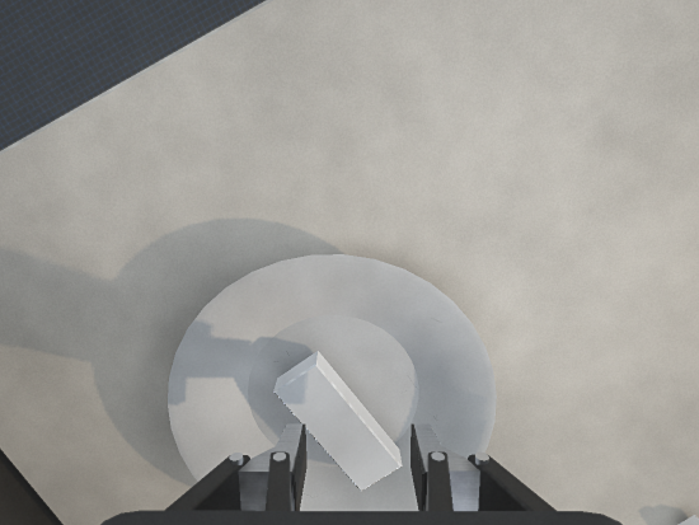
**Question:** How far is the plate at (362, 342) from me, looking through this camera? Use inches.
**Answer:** Maybe 8.1 inches.

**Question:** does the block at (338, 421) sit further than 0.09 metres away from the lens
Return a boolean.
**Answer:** true

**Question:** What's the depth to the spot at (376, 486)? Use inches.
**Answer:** I'd estimate 8.6 inches.

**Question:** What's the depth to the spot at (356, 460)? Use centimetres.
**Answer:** Around 20.4 centimetres.

